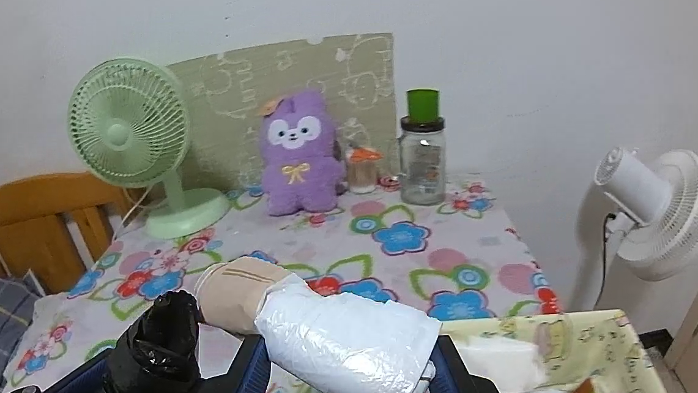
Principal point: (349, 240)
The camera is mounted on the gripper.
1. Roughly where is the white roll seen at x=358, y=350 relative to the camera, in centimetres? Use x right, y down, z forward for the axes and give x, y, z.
(0.3, 2.9, 10.5)
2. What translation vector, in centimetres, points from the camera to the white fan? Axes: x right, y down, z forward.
(62.0, -9.2, 52.8)
